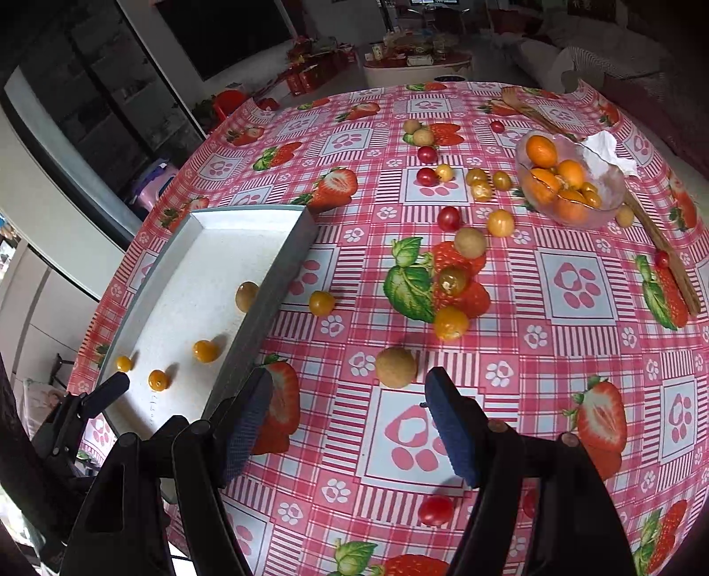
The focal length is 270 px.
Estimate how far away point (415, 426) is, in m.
0.16
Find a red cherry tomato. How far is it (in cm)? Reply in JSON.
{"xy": [437, 508], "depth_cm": 11.7}
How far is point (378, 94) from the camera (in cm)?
44.0
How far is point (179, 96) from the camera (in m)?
1.24
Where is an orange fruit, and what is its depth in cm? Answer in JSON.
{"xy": [540, 149], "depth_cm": 18.4}
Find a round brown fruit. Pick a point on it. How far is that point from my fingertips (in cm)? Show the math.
Where the fingertips would meet: at (349, 378), depth ≈ 12.9 cm
Round brown fruit: at (395, 364), depth ≈ 16.4 cm
Ahead = object depth - fingertip depth = 16.4 - 12.9 = 3.5 cm
Right of the fingertips ≈ 2.8 cm
Down from the fingertips ≈ 0.2 cm
Straight-line distance = √(ahead² + right² + down²) = √(3.5² + 2.8² + 0.2²) = 4.5 cm
